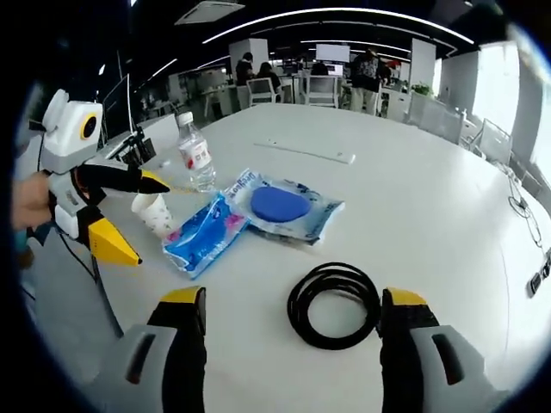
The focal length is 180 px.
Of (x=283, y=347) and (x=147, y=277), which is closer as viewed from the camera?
(x=283, y=347)

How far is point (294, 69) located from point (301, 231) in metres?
3.681

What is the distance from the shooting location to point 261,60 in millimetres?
3017

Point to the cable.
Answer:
[334, 302]

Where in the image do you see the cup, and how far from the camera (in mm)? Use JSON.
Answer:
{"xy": [155, 213], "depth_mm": 240}

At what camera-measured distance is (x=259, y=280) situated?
0.224 meters

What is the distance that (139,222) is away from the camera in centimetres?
31.3

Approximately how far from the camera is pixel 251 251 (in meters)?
0.257

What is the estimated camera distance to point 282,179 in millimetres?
360

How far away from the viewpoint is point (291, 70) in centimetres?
274.1

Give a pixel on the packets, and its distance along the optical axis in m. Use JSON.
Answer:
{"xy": [312, 220], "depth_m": 0.282}

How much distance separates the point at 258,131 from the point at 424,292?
67.6 cm

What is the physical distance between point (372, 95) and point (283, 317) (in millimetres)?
2762

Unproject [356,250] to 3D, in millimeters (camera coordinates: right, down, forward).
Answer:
(98, 58, 247)

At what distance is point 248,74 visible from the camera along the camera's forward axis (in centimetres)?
250.5

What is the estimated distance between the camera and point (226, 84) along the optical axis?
3665mm

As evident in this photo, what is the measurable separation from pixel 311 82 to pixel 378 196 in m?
2.541

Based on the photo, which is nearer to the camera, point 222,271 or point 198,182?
point 222,271

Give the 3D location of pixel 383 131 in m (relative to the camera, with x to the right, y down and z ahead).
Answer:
(0.376, -0.320, 0.607)

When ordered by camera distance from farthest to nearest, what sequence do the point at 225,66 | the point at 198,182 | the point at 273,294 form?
the point at 225,66 > the point at 198,182 > the point at 273,294
